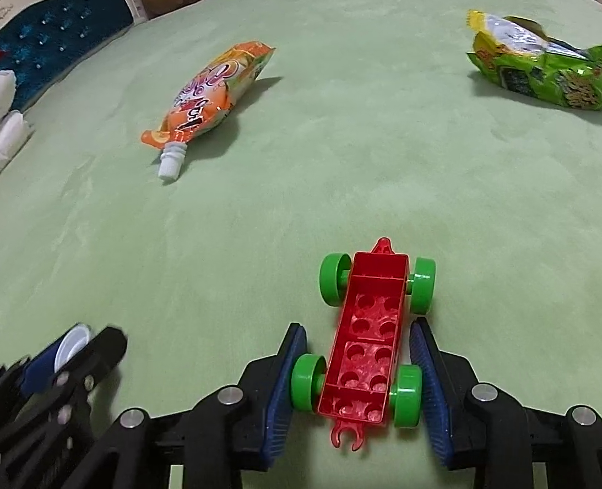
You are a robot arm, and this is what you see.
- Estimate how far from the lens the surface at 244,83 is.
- 268 mm, roughly.
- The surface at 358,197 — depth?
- 170 mm or so.
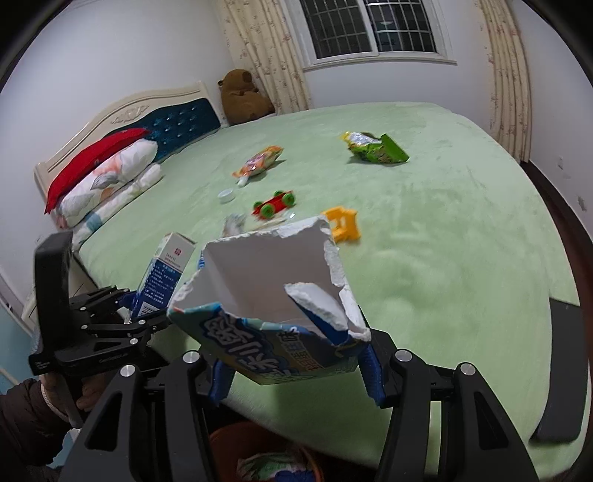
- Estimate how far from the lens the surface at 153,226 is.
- 486 mm, roughly.
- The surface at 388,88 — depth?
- 1582 mm or so.
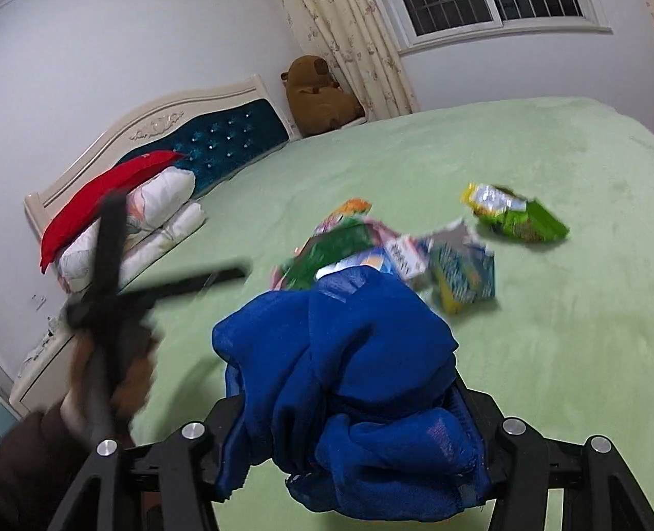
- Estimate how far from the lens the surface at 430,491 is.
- 66 mm, roughly.
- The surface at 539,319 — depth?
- 230 mm or so.
